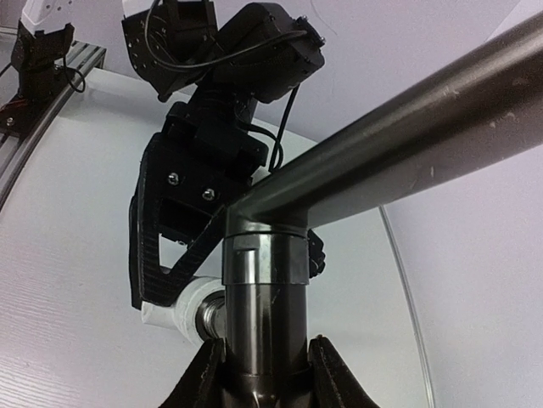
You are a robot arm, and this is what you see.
- Please compute the straight-line distance between point [407, 62] and point [462, 380]. I need it in cm. Leave out the unit.
= 67.9
- Please tell me the depth of point [105, 171] as seen from the camera. I need it in cm. Leave out the unit.
= 38.0
- please estimate depth for point [138, 26]
I need it in cm. Leave out the unit.
= 18.8
- Not the pixel distance, the real one: how far is point [138, 26] from point [105, 171]? I need it in cm. Leave out the unit.
= 25.1
- What's the range from the camera to point [407, 62]? I need it in cm. Leave out the unit.
= 56.7
- Find the distance between point [462, 380] and the camera. I need it in cm. Leave out the unit.
= 39.1
- Looking at this photo, what's the depth of point [42, 276]? I need it in cm. Leave out the unit.
= 25.8
